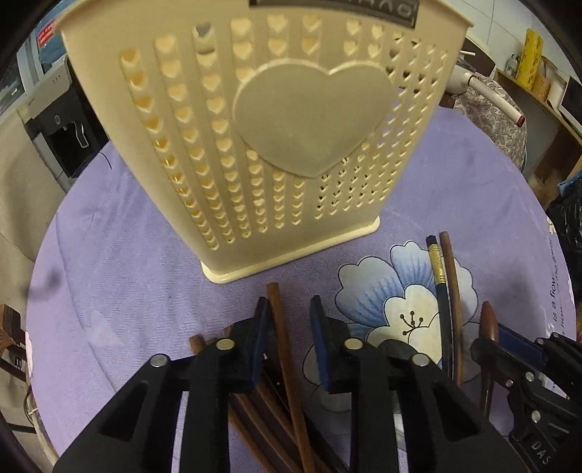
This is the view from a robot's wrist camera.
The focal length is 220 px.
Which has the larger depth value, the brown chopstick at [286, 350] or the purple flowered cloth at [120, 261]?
purple flowered cloth
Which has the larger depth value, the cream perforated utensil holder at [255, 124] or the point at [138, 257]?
point at [138, 257]
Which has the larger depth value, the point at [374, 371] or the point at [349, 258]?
point at [349, 258]
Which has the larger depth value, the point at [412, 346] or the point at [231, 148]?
point at [412, 346]
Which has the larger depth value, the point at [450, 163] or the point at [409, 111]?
point at [450, 163]
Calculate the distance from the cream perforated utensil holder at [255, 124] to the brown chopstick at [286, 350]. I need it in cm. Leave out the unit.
10.6
